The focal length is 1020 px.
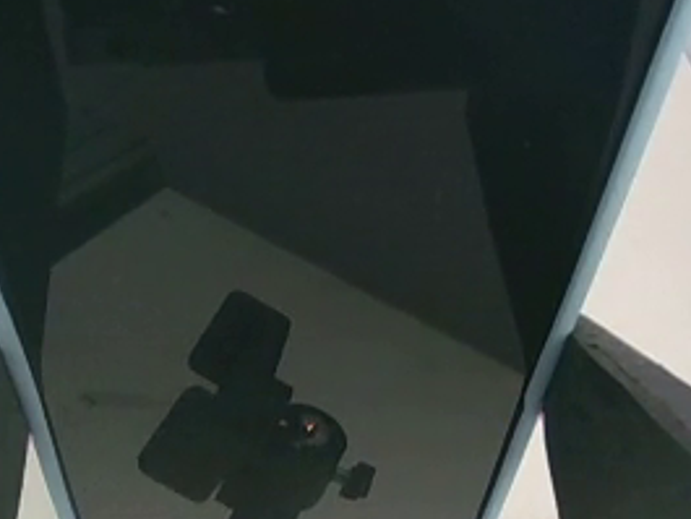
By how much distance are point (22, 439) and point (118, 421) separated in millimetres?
13

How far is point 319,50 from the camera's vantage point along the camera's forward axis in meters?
0.094

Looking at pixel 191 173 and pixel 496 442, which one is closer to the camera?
pixel 191 173

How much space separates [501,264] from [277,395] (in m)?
0.037

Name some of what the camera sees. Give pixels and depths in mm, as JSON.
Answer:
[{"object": "light-blue-cased phone", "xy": [290, 142], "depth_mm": 103}]

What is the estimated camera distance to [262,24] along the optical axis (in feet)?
0.299

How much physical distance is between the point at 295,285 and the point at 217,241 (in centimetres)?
1.2

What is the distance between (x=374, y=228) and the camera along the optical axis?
11.4 centimetres

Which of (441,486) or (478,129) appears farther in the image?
(441,486)

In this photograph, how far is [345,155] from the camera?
105 mm

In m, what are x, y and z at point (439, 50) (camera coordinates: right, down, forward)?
(0.009, -0.020, 0.095)

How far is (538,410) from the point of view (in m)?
0.146

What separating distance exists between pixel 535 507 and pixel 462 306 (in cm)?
39.9

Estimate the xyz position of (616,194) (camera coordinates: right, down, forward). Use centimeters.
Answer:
(3.0, -0.7, 11.3)

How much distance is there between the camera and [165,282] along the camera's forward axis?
0.118 meters

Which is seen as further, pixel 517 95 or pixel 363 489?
pixel 363 489

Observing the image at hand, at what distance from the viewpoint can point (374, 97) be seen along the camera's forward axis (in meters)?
0.099

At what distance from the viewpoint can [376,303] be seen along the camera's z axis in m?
0.124
